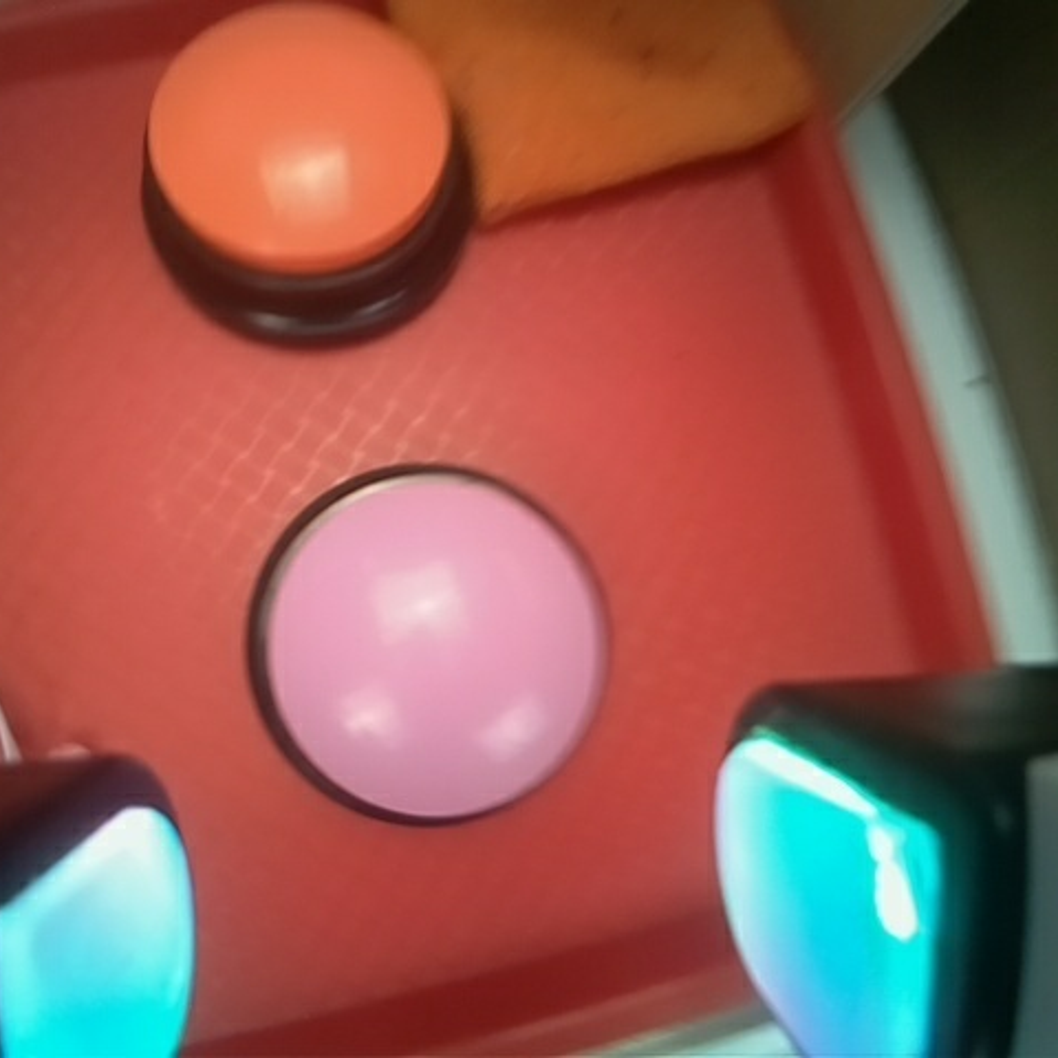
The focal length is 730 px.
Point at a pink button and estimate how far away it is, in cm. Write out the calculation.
Position in the image: (430, 644)
Edge pixels: (307, 525), (552, 770)
Apparent size = sqrt((552 - 307)^2 + (770 - 525)^2) = 346 px
Actual size: about 7.3 cm
Depth = focal length * actual size / apparent size = 730 * 7.3 / 346 = 15.4 cm
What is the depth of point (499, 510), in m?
0.16
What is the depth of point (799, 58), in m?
0.20
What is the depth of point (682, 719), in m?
0.19
